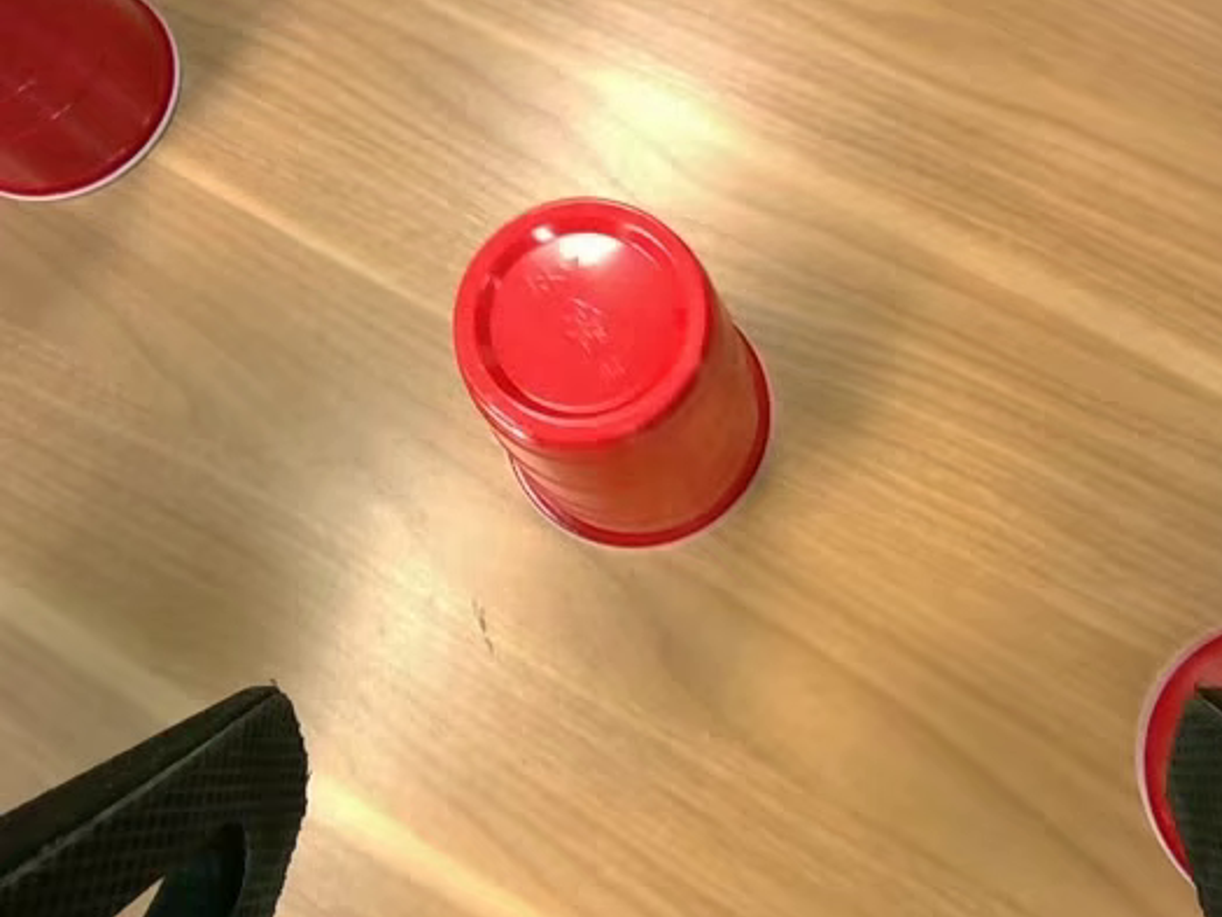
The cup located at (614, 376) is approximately 6.3 centimetres in width.
